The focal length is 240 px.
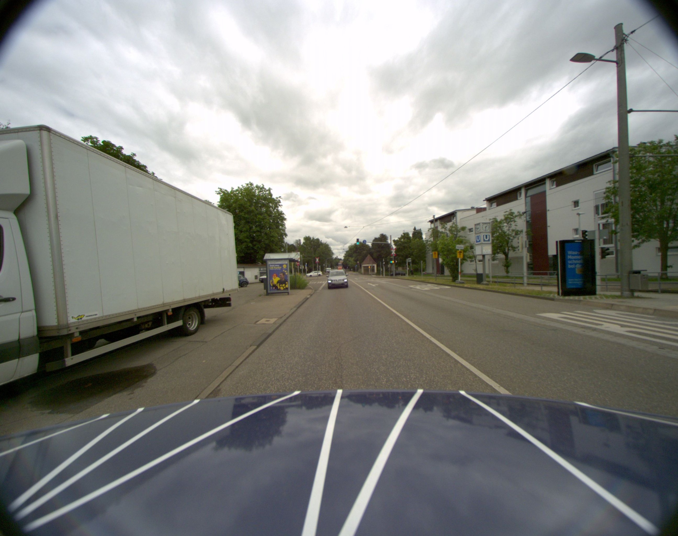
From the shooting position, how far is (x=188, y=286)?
17.9 feet

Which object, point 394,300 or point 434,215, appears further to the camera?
point 434,215

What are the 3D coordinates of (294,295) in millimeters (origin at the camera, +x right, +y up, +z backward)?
(-3161, -1664, -16249)

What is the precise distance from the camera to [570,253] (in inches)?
384

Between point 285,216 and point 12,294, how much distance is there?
42.4 m

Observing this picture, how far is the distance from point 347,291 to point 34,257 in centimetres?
1709

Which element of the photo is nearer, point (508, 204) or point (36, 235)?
point (36, 235)

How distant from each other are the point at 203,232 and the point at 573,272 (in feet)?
45.0

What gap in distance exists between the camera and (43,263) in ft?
9.46

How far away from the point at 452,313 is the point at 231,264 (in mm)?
8016

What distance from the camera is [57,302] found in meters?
2.97

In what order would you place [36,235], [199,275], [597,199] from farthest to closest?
[597,199] > [199,275] > [36,235]

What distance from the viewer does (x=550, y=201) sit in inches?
995

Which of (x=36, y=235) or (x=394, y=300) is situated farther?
(x=394, y=300)

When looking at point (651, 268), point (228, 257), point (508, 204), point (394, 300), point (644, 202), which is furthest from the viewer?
point (508, 204)

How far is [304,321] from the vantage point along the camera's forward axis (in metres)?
8.08

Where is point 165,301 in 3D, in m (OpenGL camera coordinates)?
(-3.47, -0.62, -4.74)

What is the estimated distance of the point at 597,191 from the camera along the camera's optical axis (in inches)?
841

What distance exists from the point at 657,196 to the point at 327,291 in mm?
22956

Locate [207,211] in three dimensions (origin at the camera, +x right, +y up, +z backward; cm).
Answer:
(-363, 163, -653)

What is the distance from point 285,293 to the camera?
49.3 ft

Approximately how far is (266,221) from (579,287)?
3656cm

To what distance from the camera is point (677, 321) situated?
6133 mm
